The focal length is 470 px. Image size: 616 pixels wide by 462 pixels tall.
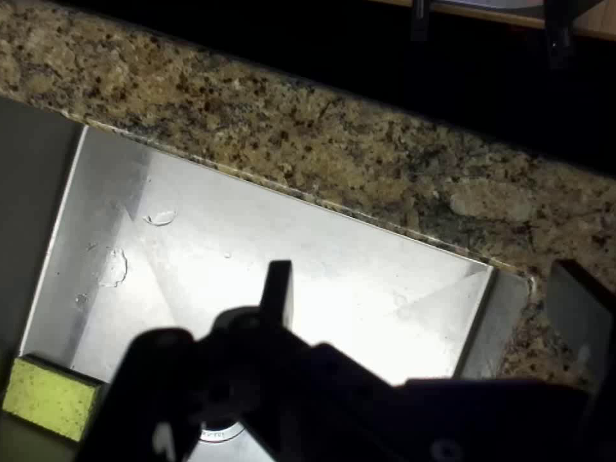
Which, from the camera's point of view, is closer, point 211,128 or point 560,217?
point 560,217

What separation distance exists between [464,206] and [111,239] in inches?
17.34

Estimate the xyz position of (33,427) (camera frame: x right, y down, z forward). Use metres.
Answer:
(-0.346, 0.248, 0.616)

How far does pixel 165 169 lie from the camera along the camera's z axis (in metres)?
0.580

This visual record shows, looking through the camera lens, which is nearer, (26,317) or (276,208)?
(276,208)

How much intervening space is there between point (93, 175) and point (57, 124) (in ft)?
0.231

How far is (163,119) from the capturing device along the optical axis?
409 mm

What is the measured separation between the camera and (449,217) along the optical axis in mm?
361

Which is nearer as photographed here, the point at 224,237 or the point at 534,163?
the point at 534,163

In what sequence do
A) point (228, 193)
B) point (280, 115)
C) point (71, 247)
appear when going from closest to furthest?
point (280, 115), point (228, 193), point (71, 247)

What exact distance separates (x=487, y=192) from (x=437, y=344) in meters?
0.231

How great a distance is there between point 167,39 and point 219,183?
0.191 meters

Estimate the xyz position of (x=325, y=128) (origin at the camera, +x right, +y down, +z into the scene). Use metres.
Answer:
(0.014, -0.083, 0.380)

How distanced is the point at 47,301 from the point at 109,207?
0.501 feet

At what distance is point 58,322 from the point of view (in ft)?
2.057

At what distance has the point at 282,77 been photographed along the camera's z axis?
0.385 metres

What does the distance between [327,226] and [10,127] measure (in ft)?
1.132

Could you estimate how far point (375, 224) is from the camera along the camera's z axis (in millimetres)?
376

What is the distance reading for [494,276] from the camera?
50.1 cm

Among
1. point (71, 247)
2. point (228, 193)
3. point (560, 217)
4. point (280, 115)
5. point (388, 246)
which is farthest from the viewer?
point (71, 247)

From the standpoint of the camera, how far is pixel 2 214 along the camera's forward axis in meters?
0.534

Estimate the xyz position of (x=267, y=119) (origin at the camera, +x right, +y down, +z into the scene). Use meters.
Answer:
(-0.033, -0.092, 0.390)

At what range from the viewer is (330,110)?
37.8cm
